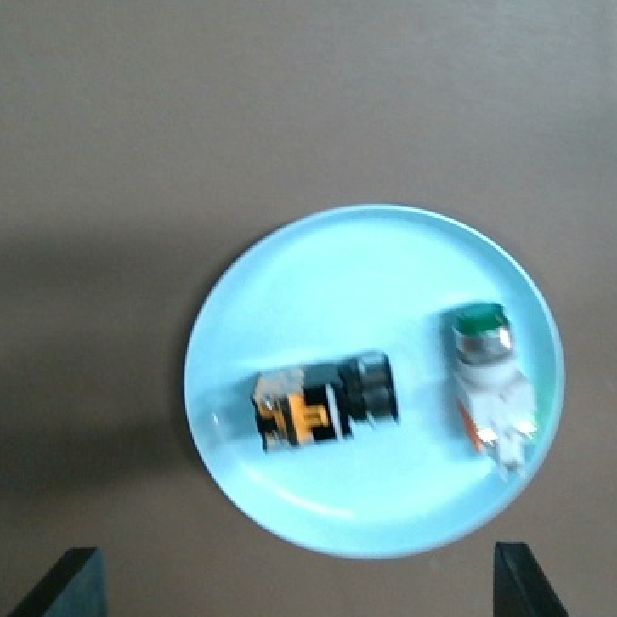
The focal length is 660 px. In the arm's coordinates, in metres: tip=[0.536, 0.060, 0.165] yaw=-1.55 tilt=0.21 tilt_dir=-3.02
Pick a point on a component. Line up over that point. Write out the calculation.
Component: pixel (311, 403)
Going straight down, the gripper lands at: (316, 335)
Gap right in the picture ≈ -0.002 m
Gap up in the picture ≈ -0.022 m
Picture right, in the arm's axes = (cos(yaw), sin(yaw)) = (cos(-1.55), sin(-1.55)) = (0.021, -1.000)
Picture up, in the arm's axes = (-sin(yaw), cos(yaw)) = (1.000, 0.021)
Move = gap right × picture right + gap up × picture up = -0.002 × (0.021, -1.000) + (-0.022) × (1.000, 0.021) = (-0.022, 0.002) m
New position = tip + move = (0.536, 0.060) + (-0.022, 0.002) = (0.514, 0.062) m
Length of the move = √((-0.022)² + 0.002²) = 0.022 m
Lined up already (within 0.02 m)? 0.022 ≥ 0.02, so no
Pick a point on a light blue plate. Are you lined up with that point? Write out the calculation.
Light blue plate: pixel (349, 281)
Going straight down, the gripper lands at: (316, 335)
Gap right in the picture ≈ 0.017 m
Gap up in the picture ≈ 0.028 m
Picture right, in the arm's axes = (cos(yaw), sin(yaw)) = (cos(-1.55), sin(-1.55)) = (0.021, -1.000)
Picture up, in the arm's axes = (-sin(yaw), cos(yaw)) = (1.000, 0.021)
Move = gap right × picture right + gap up × picture up = 0.017 × (0.021, -1.000) + 0.028 × (1.000, 0.021) = (0.028, -0.016) m
New position = tip + move = (0.536, 0.060) + (0.028, -0.016) = (0.564, 0.044) m
Length of the move = √(0.028² + (-0.016)²) = 0.032 m
Lined up (within 0.02 m)? 0.032 ≥ 0.02, so no
